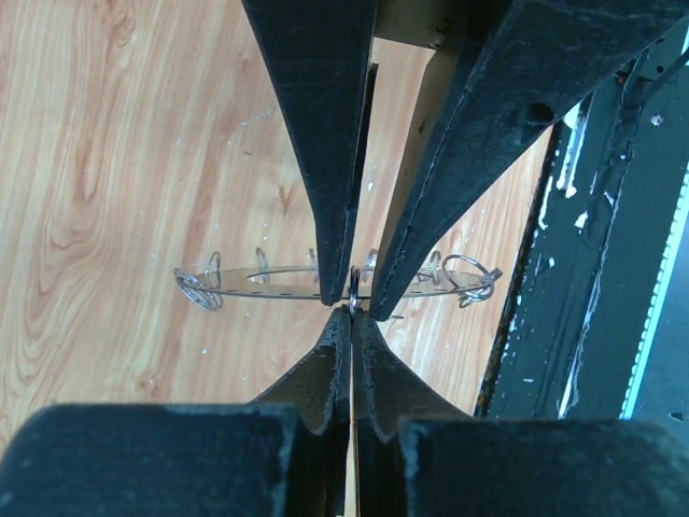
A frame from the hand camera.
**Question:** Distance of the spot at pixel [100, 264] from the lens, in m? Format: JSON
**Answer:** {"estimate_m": 0.383}

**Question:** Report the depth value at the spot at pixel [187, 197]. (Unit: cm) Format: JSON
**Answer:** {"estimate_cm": 38.3}

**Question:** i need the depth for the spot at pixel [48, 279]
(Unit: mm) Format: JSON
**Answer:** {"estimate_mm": 382}

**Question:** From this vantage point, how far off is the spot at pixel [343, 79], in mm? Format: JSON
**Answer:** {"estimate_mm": 78}

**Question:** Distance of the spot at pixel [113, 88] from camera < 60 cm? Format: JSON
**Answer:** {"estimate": true}

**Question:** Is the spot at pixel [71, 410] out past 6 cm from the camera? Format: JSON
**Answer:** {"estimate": false}

